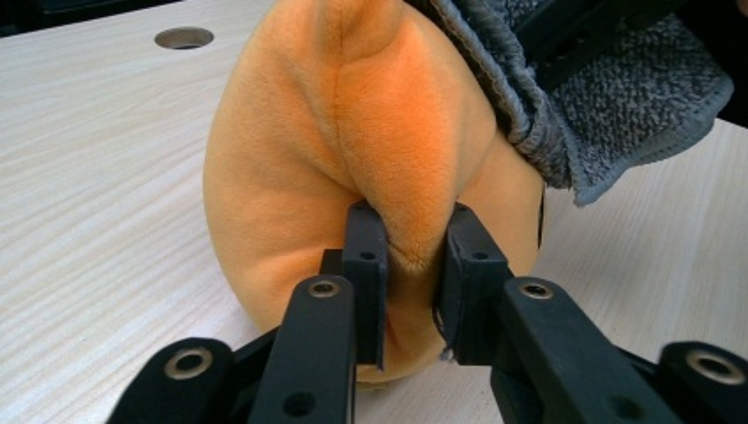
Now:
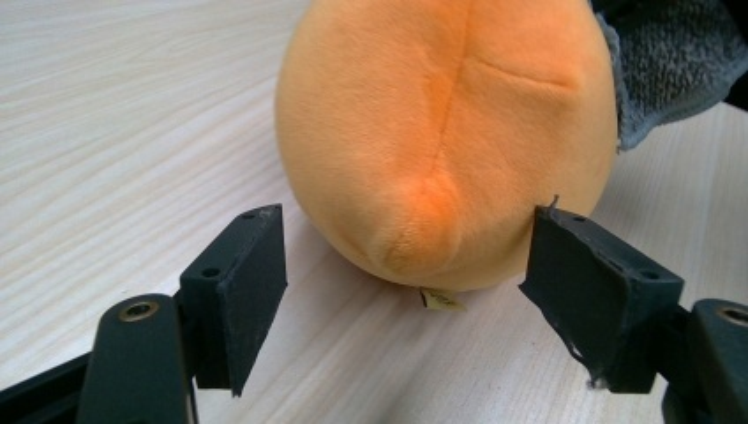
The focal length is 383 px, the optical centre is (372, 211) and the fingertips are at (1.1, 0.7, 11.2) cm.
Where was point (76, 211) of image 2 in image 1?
[53, 261]
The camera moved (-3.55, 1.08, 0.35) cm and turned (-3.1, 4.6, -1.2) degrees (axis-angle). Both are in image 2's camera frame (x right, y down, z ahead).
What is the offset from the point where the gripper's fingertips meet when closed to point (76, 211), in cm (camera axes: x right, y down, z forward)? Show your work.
Same point in image 1: (53, 261)
Lens distortion: small
With the camera's turn undone = (53, 261) rotated by (3.1, -4.6, 1.2) degrees = (-2, 236)
Disparity in x = -2 - 76 = -78 px
Pixels from centre = -2 - 372 = -374 px
Depth = (focal length · move right - pixels from centre · move ahead) / disparity = (383 · (-3.55) - (-374) · 0.35) / (-78) = (-1359.65 - (-130.9)) / (-78) = -1228.75 / (-78) = 15.8 cm
Right of the camera = (x - centre x) · depth / focal length = (76 - 372) · 15.8 / 383 = -12.2 cm
Down from the camera = (y - centre y) · depth / focal length = (211 - 211) · 15.8 / 383 = 0.0 cm
From the fingertips = (right, down, depth) - fingertips = (-12.2, 0.0, 15.8) - (1.1, 0.7, 11.2) = (-13.3, -0.7, 4.6) cm
Between the fingers? no
